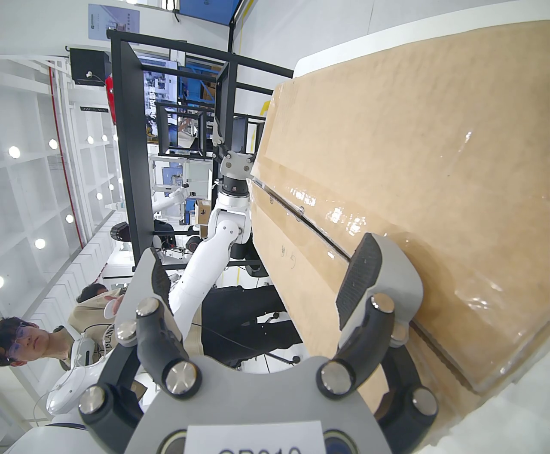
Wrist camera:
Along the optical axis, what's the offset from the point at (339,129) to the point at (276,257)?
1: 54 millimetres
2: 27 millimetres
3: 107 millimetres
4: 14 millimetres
3

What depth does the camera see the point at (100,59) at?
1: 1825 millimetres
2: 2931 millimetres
2

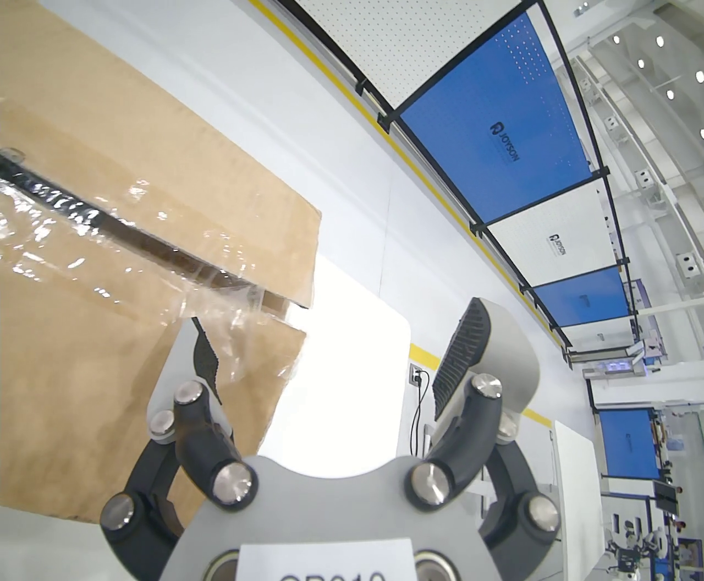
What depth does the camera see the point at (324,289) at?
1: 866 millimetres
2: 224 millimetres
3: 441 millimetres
3

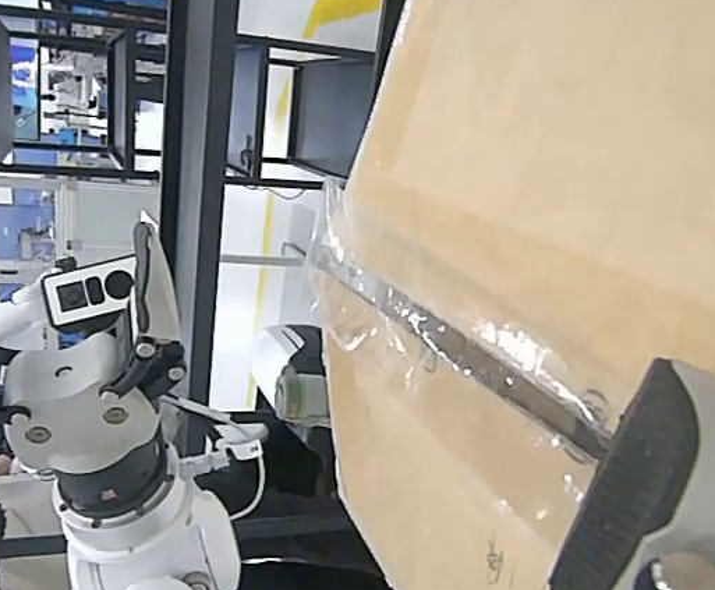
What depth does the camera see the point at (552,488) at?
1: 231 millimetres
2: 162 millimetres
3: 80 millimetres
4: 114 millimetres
2

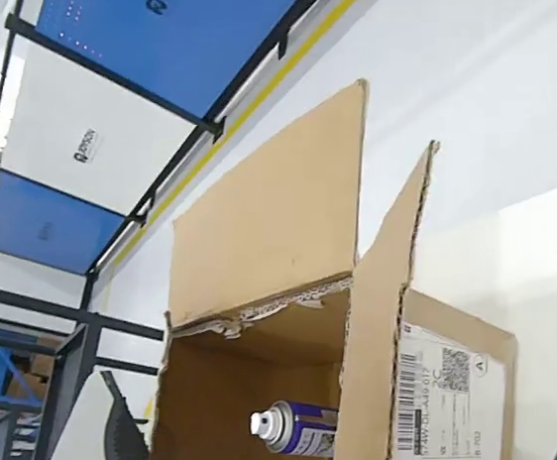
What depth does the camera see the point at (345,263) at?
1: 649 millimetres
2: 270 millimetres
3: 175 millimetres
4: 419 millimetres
2

